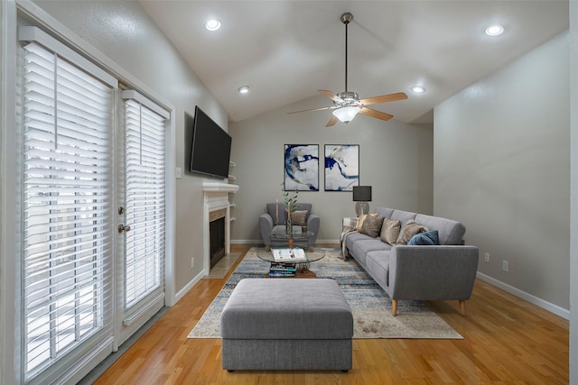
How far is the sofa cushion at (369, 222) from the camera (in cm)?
475.4
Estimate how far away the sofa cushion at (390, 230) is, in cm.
391.4
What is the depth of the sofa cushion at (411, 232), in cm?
337.9
